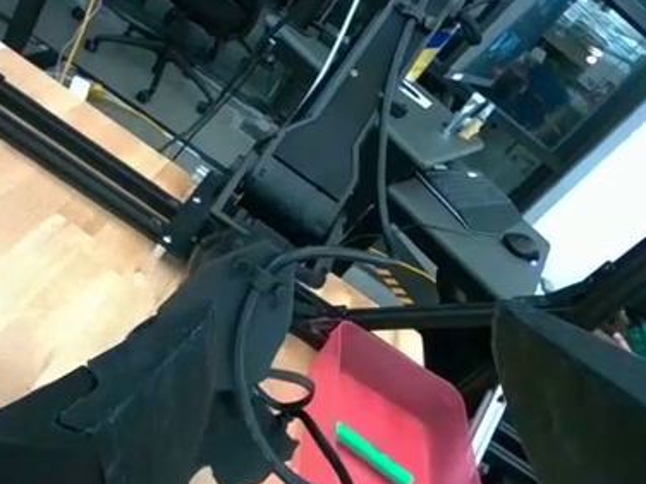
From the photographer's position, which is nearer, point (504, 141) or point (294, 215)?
point (294, 215)

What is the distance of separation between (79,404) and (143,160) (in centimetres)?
70.8

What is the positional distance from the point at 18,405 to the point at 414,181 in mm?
1138

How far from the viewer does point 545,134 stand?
125.13 inches

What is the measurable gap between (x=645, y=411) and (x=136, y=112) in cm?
249.1

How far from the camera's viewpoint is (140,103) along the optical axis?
2420mm

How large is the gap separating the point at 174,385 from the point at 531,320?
58mm

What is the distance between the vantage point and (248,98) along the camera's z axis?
3145 millimetres

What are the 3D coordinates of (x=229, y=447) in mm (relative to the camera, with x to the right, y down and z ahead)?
(-55, 119, 322)

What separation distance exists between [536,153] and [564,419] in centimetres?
338.1

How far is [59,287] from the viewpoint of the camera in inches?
20.12

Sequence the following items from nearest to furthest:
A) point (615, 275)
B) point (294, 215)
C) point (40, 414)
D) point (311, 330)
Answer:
1. point (40, 414)
2. point (294, 215)
3. point (615, 275)
4. point (311, 330)

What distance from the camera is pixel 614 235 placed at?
2.881 metres

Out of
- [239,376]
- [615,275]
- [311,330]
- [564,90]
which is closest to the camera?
[239,376]

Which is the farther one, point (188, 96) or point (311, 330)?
point (188, 96)

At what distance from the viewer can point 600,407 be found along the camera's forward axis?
7.3 centimetres

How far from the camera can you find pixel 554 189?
308.7cm

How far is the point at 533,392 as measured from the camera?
8.9 centimetres

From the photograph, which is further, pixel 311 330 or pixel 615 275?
pixel 311 330

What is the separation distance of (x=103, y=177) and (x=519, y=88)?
3030mm

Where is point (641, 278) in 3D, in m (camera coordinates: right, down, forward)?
(0.320, 0.037, 0.578)

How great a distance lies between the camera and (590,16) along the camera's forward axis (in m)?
2.990

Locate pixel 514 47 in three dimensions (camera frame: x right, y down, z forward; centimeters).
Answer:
(42.7, -43.8, 125.9)
